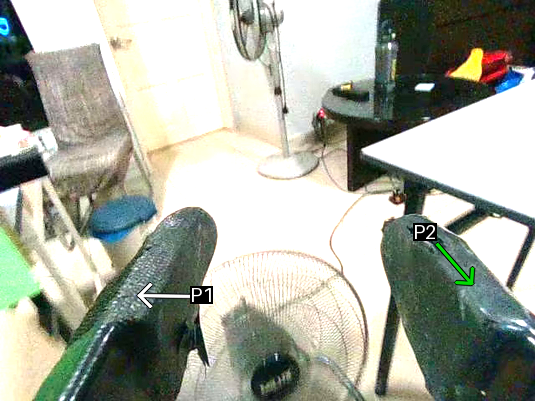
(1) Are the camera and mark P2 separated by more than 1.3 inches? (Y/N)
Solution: Y.
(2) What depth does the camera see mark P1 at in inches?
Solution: 2.4
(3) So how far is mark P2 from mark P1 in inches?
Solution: 2.4
